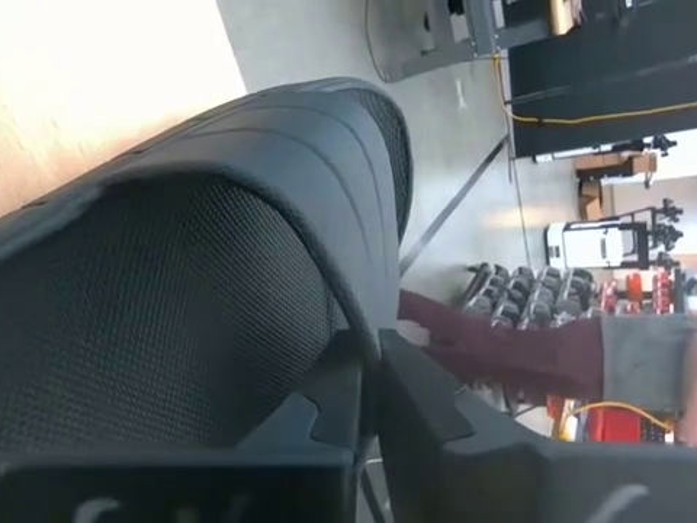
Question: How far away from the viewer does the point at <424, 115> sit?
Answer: 2.87 metres

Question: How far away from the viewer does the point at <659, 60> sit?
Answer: 3.66 metres

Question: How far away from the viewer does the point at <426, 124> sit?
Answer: 2.89 metres

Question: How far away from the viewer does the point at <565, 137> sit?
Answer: 4.43 metres

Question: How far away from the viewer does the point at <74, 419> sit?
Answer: 0.12 metres

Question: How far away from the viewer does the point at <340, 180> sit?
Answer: 0.12 metres

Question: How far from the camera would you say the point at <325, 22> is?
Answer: 1.99 metres

